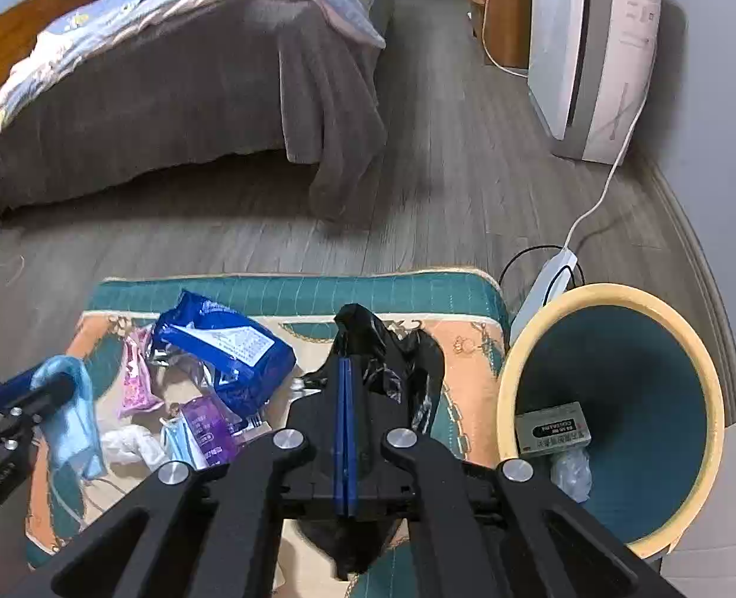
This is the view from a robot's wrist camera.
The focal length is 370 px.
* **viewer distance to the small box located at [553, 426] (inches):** 17.5
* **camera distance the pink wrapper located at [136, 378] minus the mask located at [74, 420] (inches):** 6.9
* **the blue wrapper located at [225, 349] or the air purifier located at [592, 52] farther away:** air purifier
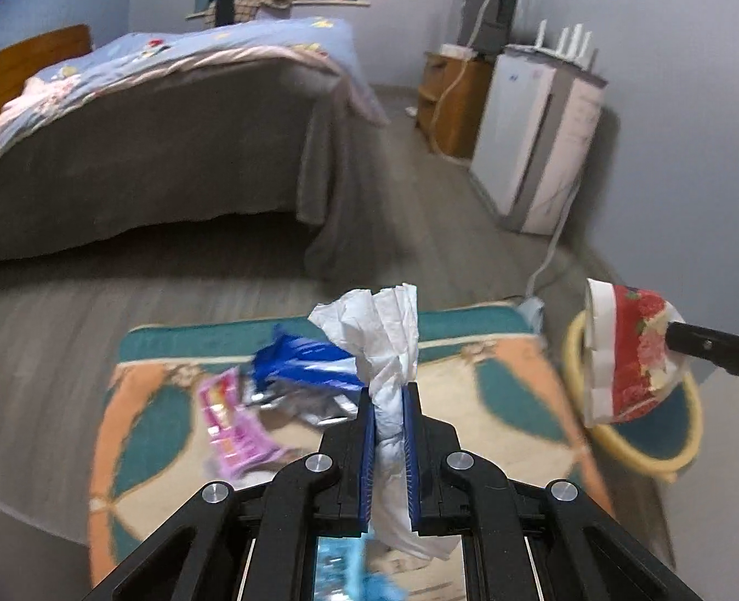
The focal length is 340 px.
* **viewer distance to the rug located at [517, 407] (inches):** 12.7
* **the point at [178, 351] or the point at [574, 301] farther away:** point at [574, 301]
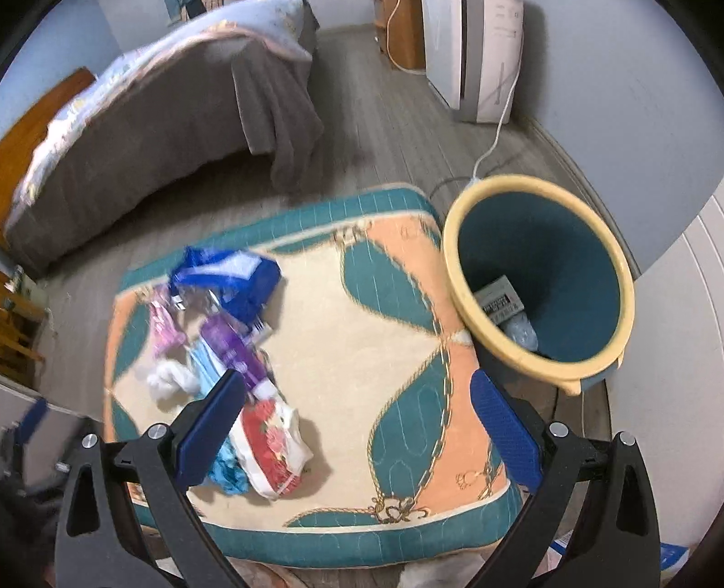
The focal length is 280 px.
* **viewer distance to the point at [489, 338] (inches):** 8.8
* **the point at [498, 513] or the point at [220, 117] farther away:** point at [220, 117]
